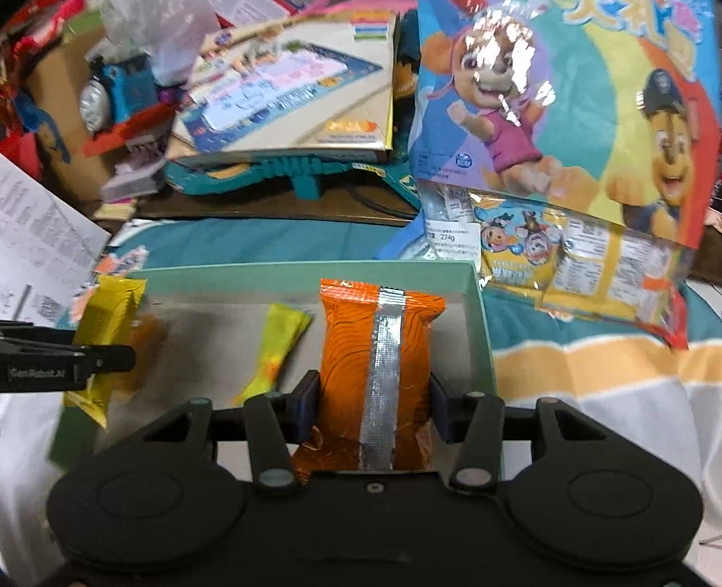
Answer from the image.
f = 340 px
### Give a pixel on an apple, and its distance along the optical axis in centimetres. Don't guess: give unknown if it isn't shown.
unknown

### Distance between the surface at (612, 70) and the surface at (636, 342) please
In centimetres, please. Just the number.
25.4

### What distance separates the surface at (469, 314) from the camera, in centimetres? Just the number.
29.1

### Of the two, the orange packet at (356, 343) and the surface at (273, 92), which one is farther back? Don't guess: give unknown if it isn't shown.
surface at (273, 92)

